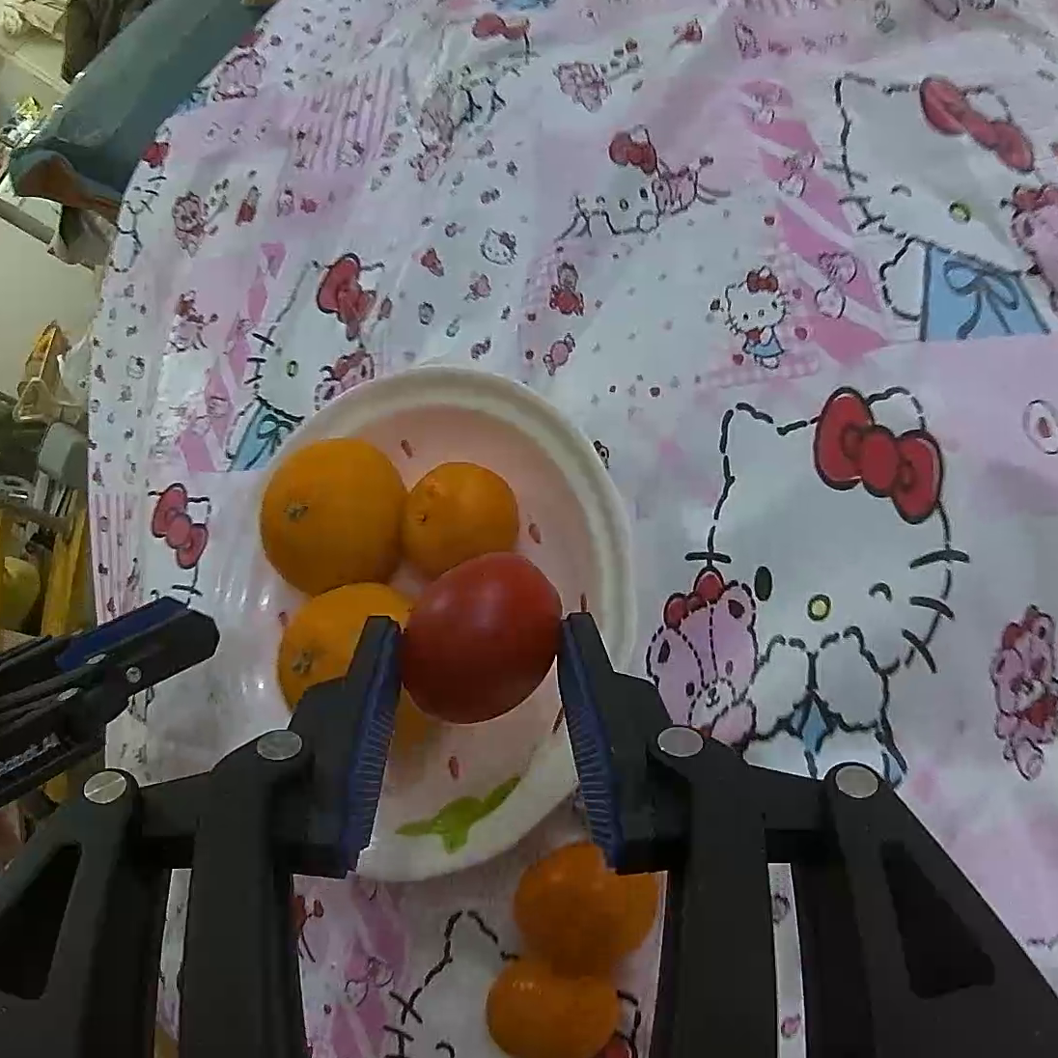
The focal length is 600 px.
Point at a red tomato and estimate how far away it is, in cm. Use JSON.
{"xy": [479, 648], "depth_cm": 11.3}
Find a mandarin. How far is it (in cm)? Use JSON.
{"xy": [334, 499], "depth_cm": 21.1}
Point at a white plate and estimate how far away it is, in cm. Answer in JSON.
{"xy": [431, 417], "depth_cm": 23.8}
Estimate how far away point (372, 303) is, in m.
0.29
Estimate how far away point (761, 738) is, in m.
0.14
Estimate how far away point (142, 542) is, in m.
0.30
